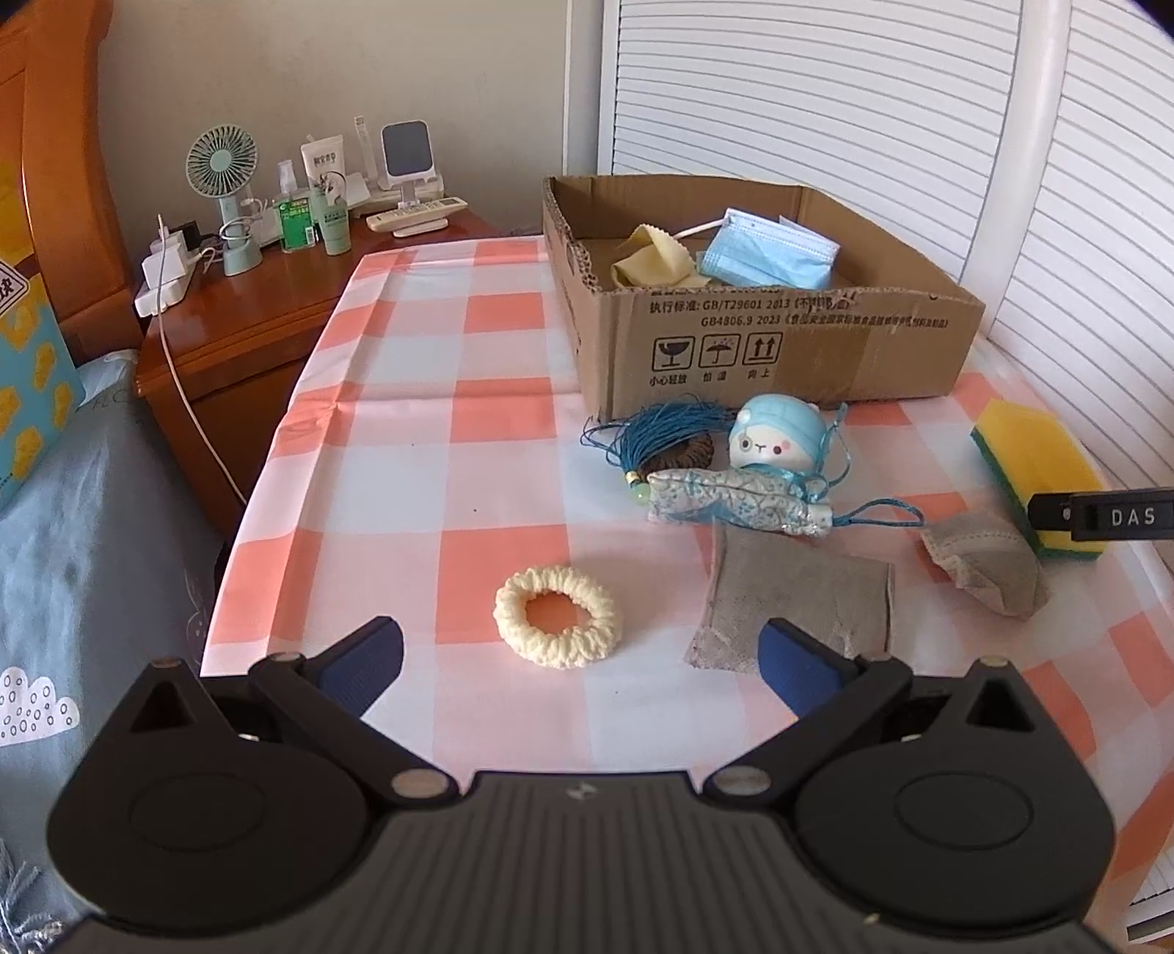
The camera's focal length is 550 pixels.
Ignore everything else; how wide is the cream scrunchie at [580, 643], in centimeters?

4.6cm

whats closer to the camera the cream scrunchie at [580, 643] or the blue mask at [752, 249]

the cream scrunchie

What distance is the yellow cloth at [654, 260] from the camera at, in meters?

0.343m

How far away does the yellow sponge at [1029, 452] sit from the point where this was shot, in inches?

9.1in

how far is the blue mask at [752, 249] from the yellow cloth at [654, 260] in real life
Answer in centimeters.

7.1cm

